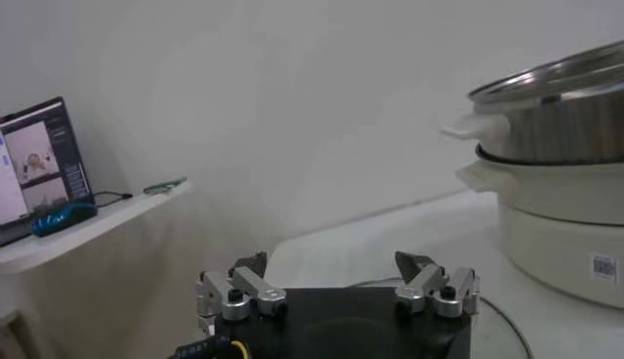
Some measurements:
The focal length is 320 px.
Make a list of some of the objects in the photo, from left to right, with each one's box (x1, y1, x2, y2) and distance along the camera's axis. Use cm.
1. laptop: [0, 98, 94, 246], 70.9 cm
2. white wall shelf: [0, 181, 192, 274], 35.8 cm
3. blue computer mouse: [31, 202, 98, 237], 48.0 cm
4. small green object: [143, 177, 187, 195], 58.3 cm
5. white electric steamer pot: [443, 42, 624, 308], 28.0 cm

